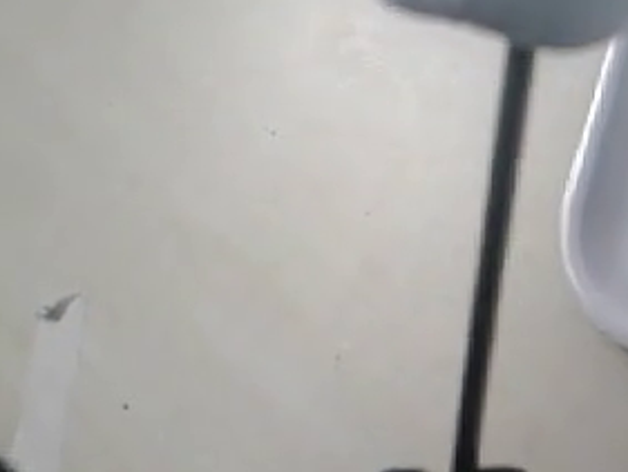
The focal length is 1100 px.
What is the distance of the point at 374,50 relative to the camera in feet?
1.043

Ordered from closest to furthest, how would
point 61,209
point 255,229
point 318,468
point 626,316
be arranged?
point 626,316 → point 318,468 → point 255,229 → point 61,209

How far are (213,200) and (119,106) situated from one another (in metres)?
0.056

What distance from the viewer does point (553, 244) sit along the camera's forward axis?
271 mm

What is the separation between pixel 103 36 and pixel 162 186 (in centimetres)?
6.5

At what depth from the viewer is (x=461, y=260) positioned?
28.4cm

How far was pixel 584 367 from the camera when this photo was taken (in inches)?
10.17

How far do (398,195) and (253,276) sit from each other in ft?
0.167

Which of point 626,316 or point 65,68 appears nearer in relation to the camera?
point 626,316

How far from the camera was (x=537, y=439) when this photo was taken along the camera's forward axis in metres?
0.261

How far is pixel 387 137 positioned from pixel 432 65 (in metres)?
0.023

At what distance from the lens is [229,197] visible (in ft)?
1.098

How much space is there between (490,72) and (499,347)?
0.248ft

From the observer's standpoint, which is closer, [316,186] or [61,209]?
[316,186]

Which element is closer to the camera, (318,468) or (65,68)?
(318,468)

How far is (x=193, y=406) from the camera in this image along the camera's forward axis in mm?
323

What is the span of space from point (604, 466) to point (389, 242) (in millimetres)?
85

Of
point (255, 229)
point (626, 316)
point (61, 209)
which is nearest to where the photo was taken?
point (626, 316)

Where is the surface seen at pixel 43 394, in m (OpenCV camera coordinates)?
(-0.083, 0.049, 0.357)

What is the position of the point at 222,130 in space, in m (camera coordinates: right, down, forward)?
(-0.027, -0.032, 0.343)

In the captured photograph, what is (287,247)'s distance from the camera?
318mm

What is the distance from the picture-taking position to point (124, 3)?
1.255ft

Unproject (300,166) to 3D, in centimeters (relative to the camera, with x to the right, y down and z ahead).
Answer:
(-0.4, -2.0, 32.2)
